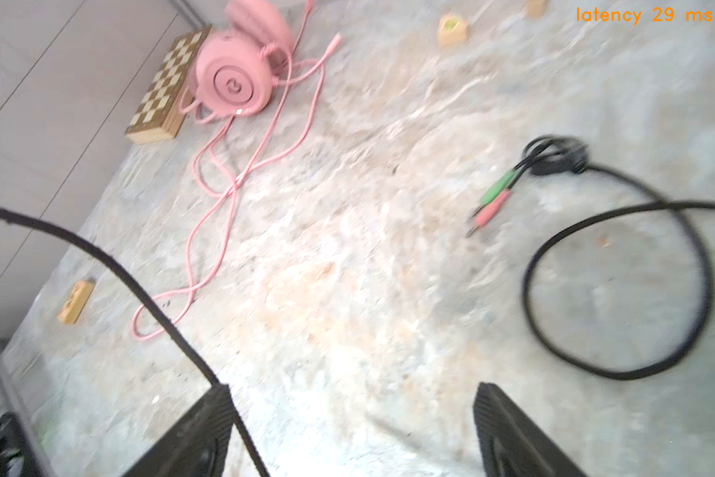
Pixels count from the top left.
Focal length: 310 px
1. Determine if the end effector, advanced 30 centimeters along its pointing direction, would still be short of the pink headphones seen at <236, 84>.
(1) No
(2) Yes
2
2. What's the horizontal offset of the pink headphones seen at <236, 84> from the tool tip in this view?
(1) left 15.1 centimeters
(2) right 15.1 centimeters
1
